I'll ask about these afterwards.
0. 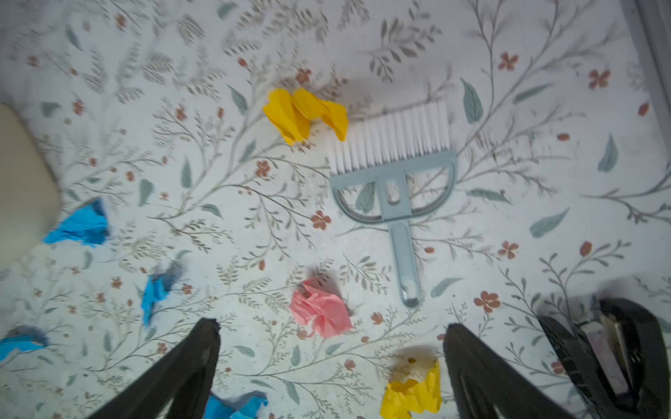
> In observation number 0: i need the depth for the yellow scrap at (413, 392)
The yellow scrap at (413, 392) is at a depth of 19.9 cm.
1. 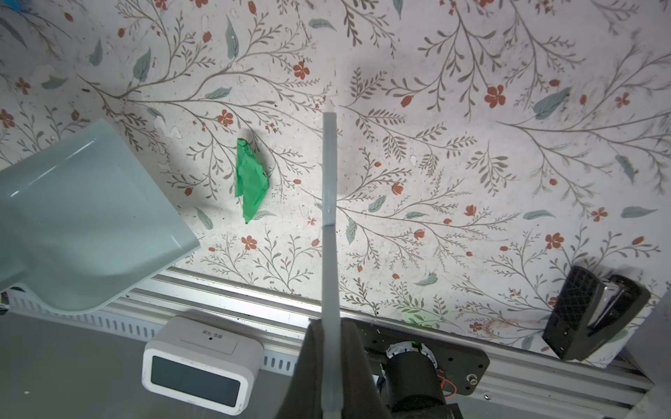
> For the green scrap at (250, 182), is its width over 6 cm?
Nope
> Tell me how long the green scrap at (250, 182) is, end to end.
The true length of the green scrap at (250, 182), not its pixel size, is 7.2 cm.
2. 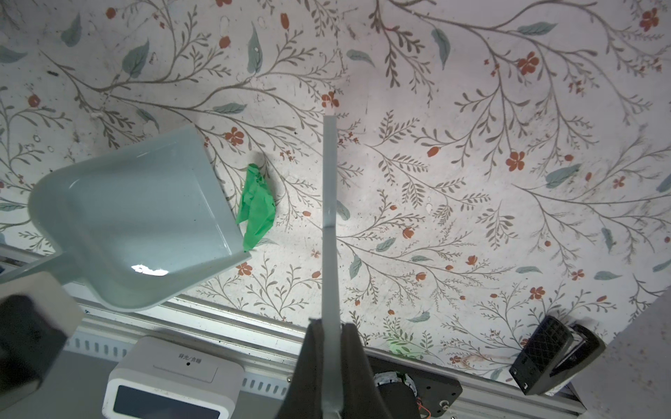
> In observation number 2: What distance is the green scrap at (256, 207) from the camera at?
Measured from the camera, the green scrap at (256, 207) is 21.8 cm away.
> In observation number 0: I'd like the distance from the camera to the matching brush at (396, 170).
Seen from the camera, the matching brush at (396, 170) lies at a depth of 20.4 cm.
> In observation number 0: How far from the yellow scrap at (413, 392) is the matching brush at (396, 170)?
Straight-line distance, the matching brush at (396, 170) to the yellow scrap at (413, 392): 17.8 cm.
